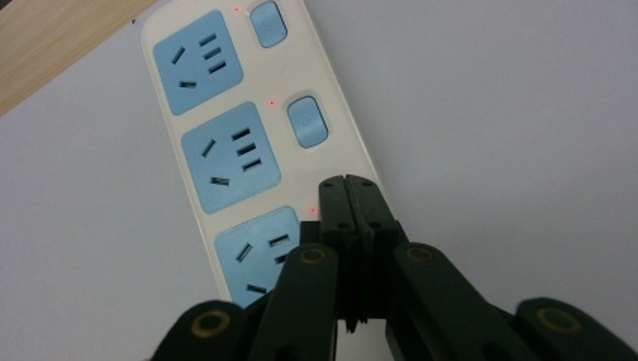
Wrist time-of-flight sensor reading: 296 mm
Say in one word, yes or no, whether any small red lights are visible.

Yes

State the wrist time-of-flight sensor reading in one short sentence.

The wrist time-of-flight sensor reads 296 mm.

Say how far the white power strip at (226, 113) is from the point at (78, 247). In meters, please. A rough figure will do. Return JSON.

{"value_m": 0.12}

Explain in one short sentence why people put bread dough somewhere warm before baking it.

Warmth helps the yeast make the dough rise.

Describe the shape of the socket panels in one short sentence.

The socket panels are square with rounded corners.

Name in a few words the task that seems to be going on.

Operating a power strip

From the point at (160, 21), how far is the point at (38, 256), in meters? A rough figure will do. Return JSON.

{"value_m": 0.15}

